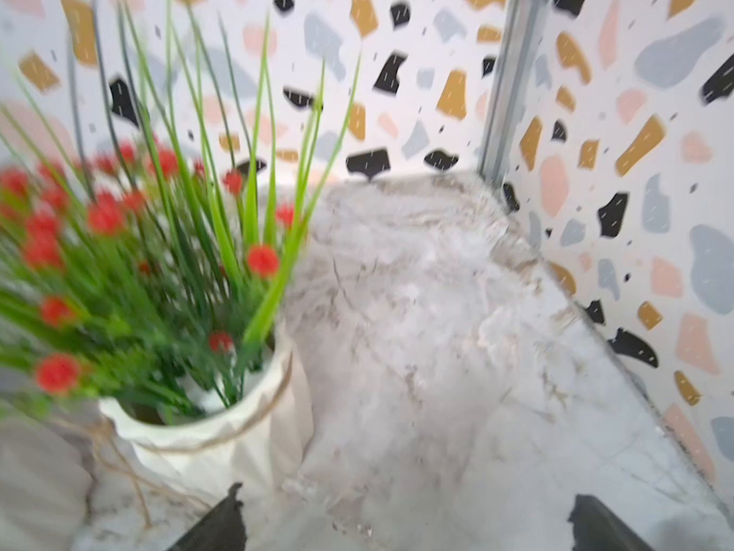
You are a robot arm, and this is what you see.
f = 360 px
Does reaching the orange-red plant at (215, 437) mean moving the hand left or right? left
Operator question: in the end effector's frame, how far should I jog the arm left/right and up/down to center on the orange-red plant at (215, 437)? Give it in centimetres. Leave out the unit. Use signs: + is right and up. [-8.8, -3.1]
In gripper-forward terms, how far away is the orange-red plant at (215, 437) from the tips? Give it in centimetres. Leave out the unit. 5.7
